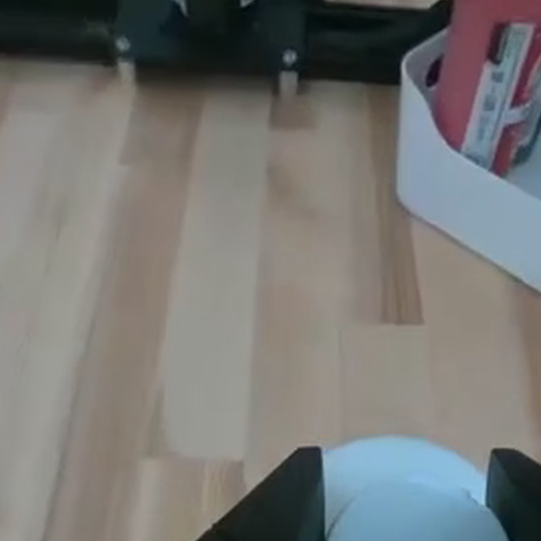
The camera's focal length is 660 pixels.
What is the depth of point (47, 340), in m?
0.315
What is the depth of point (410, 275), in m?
0.366
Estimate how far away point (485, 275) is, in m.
0.372
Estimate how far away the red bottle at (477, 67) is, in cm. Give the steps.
Real size ≈ 4.6 cm
Endpoints: (445, 56), (535, 87)
Apparent size = √((535 − 445)² + (87 − 56)²) = 95 px
Depth = focal length × real size ÷ apparent size = 660 × 4.6 ÷ 95 = 32.0 cm
